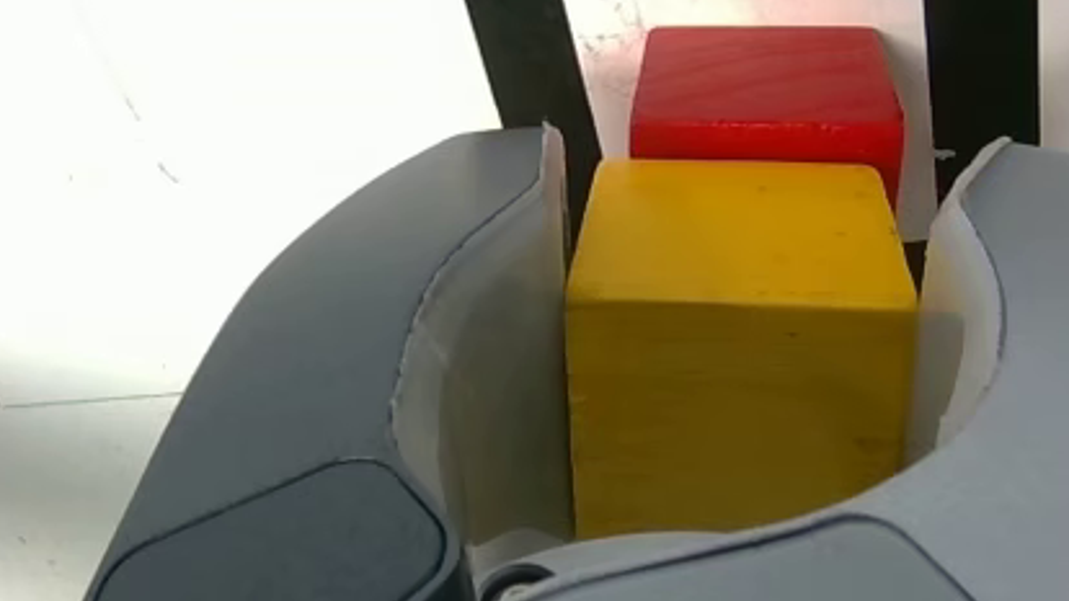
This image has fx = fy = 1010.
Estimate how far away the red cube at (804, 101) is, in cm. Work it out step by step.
True size ≈ 4.3 cm
Opposite edges: (637, 70), (904, 121)
Size in pixels = √((904 − 637)² + (121 − 70)²) = 272 px
Distance = focal length × true size / size in pixels = 1010 × 4.3 / 272 = 16.0 cm
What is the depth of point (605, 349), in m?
0.114
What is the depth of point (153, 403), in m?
0.259
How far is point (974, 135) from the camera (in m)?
0.183
